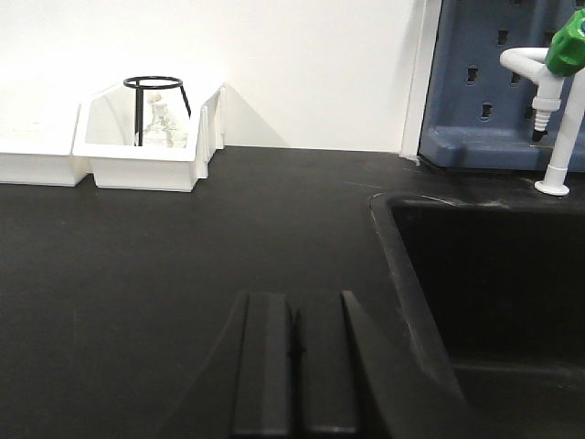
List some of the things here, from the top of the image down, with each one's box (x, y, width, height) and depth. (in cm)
1. blue pegboard: [420, 0, 165, 171], 74.2 cm
2. white lab faucet: [500, 48, 85, 148], 48.7 cm
3. white plastic bin: [73, 75, 152, 117], 64.1 cm
4. black ring stand: [123, 76, 68, 70], 64.4 cm
5. white plastic bin: [0, 76, 89, 110], 73.8 cm
6. black sink: [372, 195, 213, 243], 65.1 cm

